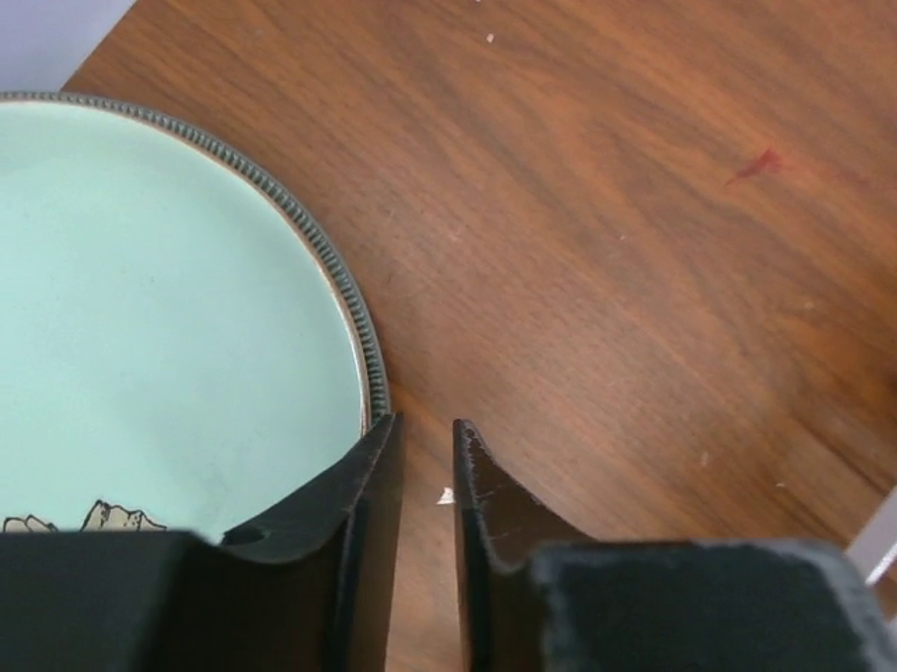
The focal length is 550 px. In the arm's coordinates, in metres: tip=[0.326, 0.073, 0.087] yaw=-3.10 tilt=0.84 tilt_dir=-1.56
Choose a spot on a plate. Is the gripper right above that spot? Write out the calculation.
Plate: pixel (191, 363)
Going straight down, the gripper lands at: (429, 400)
Offset right in the picture ≈ -0.077 m
Offset up in the picture ≈ 0.017 m
Picture right, in the arm's axes = (cos(yaw), sin(yaw)) = (cos(-3.10), sin(-3.10)) = (-0.999, -0.042)
Picture up, in the arm's axes = (-sin(yaw), cos(yaw)) = (0.042, -0.999)
Move = offset right × picture right + offset up × picture up = -0.077 × (-0.999, -0.042) + 0.017 × (0.042, -0.999) = (0.078, -0.014) m
Goal = tip + move = (0.326, 0.073) + (0.078, -0.014) = (0.404, 0.059) m
Length of the move = √(0.078² + (-0.014)²) = 0.079 m
Lined up (within 0.02 m)? 0.079 ≥ 0.02, so no
